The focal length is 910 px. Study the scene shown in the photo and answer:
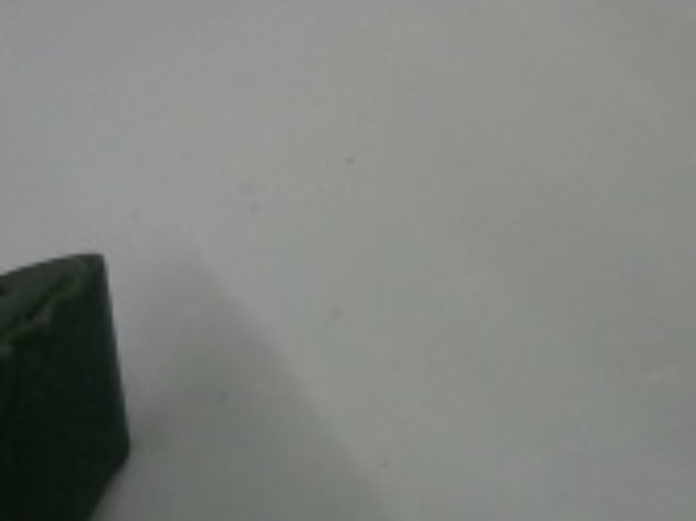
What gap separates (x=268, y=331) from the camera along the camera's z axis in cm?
10.9

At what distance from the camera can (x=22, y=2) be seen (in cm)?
13.3

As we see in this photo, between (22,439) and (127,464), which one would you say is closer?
(22,439)

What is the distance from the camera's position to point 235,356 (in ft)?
0.354

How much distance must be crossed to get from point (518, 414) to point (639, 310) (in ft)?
0.063

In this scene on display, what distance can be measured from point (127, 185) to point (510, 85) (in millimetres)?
51

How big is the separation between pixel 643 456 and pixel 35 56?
0.095 meters

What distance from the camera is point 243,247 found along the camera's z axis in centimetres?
11.3

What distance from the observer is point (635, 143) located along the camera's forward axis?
11.3 centimetres

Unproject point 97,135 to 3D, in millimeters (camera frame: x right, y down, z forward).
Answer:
(-32, -16, 123)

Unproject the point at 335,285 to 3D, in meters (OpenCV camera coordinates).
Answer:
(-0.001, 0.003, 0.110)

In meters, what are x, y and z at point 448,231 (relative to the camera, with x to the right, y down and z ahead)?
(0.013, -0.004, 0.111)

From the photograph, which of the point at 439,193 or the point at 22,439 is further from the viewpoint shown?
the point at 439,193

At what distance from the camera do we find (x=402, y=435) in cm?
10.1

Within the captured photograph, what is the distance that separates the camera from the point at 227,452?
103mm

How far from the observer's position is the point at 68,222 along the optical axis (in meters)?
0.118

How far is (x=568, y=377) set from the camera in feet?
0.333

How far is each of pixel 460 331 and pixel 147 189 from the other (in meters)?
0.044

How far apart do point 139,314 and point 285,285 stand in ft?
0.057

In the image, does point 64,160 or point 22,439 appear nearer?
point 22,439
